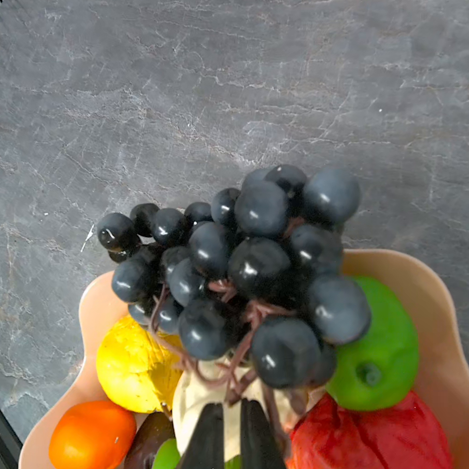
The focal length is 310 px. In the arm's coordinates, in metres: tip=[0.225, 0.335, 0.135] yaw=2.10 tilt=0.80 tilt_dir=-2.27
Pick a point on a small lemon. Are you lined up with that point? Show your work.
Small lemon: at (139, 375)
Where the gripper would land if lowered straight down: (287, 368)
Gap right in the picture ≈ -0.066 m
Gap up in the picture ≈ 0.002 m
Picture right, in the arm's axes = (cos(yaw), sin(yaw)) = (cos(2.10), sin(2.10)) = (-0.505, 0.863)
Picture up, in the arm's axes = (-sin(yaw), cos(yaw)) = (-0.863, -0.505)
Move = gap right × picture right + gap up × picture up = -0.066 × (-0.505, 0.863) + 0.002 × (-0.863, -0.505) = (0.032, -0.058) m
New position = tip + move = (0.225, 0.335) + (0.032, -0.058) = (0.257, 0.277) m
Length of the move = √(0.032² + (-0.058)²) = 0.066 m
Lined up (within 0.02 m)? 0.066 ≥ 0.02, so no
